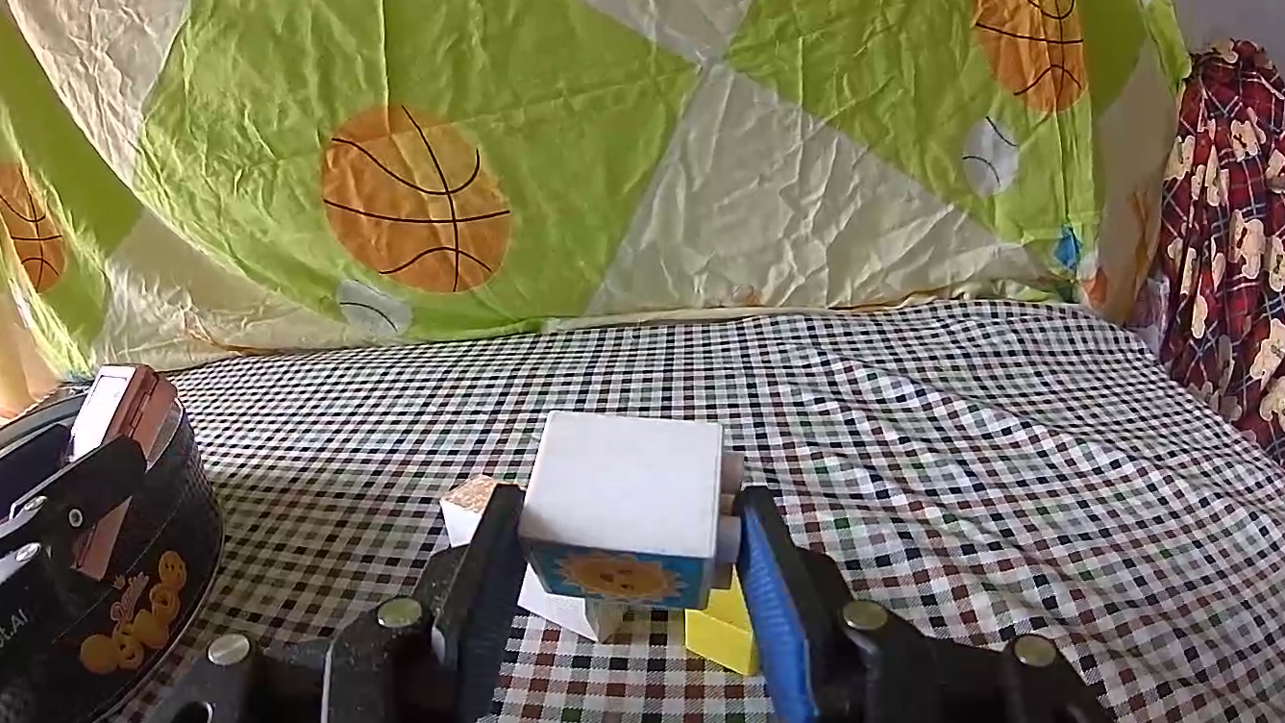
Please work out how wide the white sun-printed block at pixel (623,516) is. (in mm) 40 millimeters
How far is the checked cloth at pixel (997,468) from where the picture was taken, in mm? 269 millimeters
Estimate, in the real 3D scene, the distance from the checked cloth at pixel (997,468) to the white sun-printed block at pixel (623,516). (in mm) 258 millimeters
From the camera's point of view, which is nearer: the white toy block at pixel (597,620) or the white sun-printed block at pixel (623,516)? The white sun-printed block
